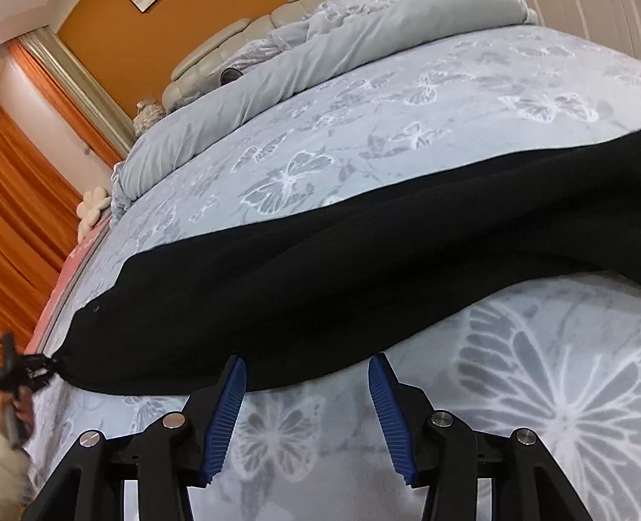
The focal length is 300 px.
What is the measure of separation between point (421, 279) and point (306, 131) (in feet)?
1.316

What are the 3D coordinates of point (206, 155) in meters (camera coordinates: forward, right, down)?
(0.846, -0.346, -0.332)

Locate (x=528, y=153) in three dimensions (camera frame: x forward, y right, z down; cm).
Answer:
(19.4, 17.3, -9.4)

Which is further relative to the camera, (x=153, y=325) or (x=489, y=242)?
(x=153, y=325)

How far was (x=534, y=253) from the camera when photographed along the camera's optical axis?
14.2 cm

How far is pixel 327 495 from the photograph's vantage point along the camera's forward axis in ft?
0.380

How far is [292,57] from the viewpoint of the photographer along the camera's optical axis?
771 mm

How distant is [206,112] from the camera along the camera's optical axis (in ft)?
3.053

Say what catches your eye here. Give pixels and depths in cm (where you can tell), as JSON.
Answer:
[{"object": "pants", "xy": [353, 273], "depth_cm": 17.6}, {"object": "bed", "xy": [570, 398]}]

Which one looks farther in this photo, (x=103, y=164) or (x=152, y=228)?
(x=103, y=164)

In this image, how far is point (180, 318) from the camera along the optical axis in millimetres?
264

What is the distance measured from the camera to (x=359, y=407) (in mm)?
145

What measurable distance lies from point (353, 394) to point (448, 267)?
9.2 centimetres

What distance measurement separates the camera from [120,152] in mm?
1787

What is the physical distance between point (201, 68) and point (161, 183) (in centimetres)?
106.7

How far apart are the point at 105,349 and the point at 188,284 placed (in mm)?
187

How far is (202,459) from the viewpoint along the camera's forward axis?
0.059 metres

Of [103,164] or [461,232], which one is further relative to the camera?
[103,164]
